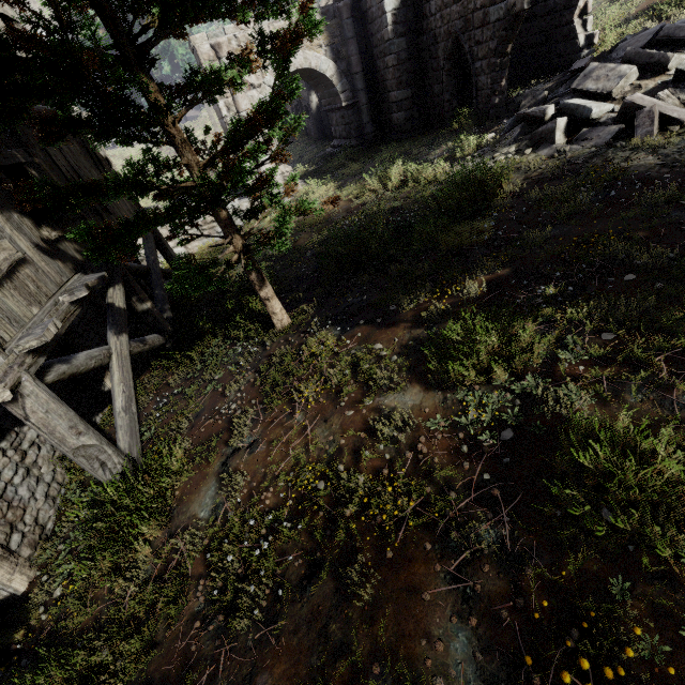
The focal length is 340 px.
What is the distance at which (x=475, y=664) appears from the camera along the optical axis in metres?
2.44

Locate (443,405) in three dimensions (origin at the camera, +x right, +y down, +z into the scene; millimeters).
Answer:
(1238, 766, 4191)

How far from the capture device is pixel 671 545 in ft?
8.14

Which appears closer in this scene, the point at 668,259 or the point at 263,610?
the point at 263,610

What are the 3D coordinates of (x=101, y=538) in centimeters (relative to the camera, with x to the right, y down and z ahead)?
(-337, 274, 479)

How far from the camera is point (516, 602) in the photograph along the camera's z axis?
8.43ft

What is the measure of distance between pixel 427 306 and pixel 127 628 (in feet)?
18.5

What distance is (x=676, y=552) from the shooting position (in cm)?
221

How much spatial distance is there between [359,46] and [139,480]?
62.9 ft

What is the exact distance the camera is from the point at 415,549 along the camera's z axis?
3.19 meters

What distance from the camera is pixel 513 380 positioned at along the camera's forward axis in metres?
4.09

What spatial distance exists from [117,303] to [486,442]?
7430 mm

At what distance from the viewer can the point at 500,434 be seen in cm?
368

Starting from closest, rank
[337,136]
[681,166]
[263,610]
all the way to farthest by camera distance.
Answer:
[263,610] → [681,166] → [337,136]

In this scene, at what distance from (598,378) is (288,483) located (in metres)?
3.73

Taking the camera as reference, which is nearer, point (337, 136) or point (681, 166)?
point (681, 166)

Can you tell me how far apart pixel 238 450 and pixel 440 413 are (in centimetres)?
304

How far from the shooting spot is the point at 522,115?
31.4 feet

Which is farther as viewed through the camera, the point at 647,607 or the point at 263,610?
the point at 263,610

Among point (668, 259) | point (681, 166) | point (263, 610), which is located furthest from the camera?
point (681, 166)

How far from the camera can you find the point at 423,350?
4.90 meters

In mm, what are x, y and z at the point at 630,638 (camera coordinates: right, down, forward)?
(1895, 1944, 2250)

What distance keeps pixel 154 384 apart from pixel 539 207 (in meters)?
9.59
